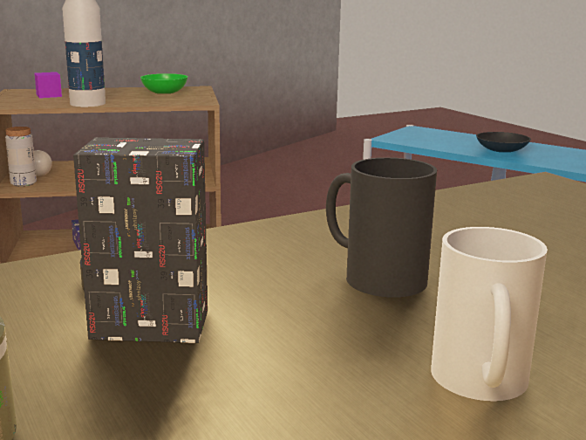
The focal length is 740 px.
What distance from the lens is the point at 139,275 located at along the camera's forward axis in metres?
0.581

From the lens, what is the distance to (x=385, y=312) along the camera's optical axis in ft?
2.171

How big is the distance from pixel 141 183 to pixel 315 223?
0.364 metres

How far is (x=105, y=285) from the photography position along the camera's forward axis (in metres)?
0.584

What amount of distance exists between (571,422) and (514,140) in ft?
4.177

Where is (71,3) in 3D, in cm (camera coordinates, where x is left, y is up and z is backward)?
(52.3, 51.3, -172.2)

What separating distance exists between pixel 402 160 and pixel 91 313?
330 millimetres

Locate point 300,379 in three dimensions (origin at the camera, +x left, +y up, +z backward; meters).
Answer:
(-0.005, -0.119, -0.552)

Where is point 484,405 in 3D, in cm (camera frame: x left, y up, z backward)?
(-13.4, -13.0, -52.5)

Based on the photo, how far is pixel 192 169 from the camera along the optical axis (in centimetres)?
55.2

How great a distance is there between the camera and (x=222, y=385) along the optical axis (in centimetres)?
54.0

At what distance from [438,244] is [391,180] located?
19.6cm

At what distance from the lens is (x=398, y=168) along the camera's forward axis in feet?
2.396

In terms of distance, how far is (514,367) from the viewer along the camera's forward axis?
0.526m

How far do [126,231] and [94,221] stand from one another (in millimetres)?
26

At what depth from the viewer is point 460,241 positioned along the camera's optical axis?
56.0cm

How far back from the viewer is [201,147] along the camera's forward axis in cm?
58.6

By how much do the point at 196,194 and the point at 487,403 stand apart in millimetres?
262
